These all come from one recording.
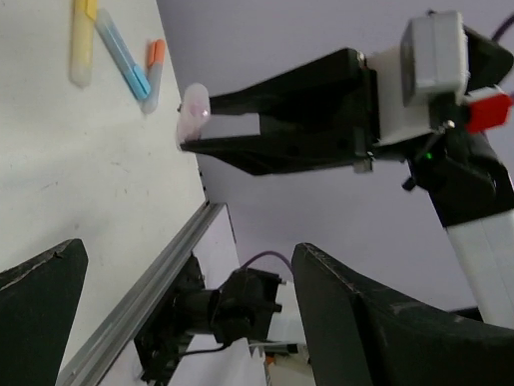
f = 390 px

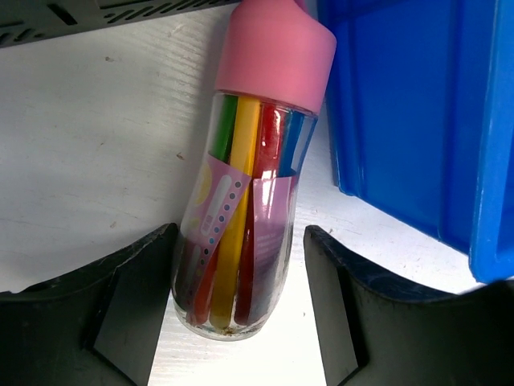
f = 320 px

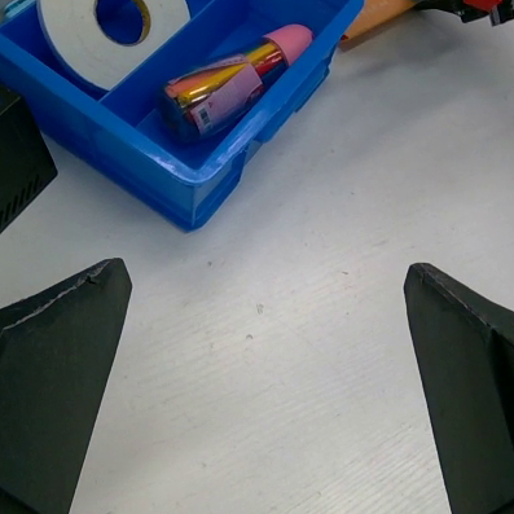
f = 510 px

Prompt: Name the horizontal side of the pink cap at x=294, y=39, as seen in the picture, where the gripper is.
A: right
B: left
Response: B: left

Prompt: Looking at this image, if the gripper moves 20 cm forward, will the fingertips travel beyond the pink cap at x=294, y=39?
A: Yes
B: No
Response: B: No

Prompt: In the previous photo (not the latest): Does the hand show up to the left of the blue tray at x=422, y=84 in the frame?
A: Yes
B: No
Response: A: Yes

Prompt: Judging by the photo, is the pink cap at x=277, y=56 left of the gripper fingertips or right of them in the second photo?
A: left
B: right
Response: B: right

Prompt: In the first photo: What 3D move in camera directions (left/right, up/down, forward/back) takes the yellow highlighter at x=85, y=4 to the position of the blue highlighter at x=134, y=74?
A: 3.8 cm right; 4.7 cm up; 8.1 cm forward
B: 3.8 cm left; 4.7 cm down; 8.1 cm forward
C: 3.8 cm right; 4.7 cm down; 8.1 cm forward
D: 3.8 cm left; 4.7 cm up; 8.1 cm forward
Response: C: 3.8 cm right; 4.7 cm down; 8.1 cm forward

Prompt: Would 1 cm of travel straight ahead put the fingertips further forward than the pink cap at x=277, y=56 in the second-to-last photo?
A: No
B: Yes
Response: A: No

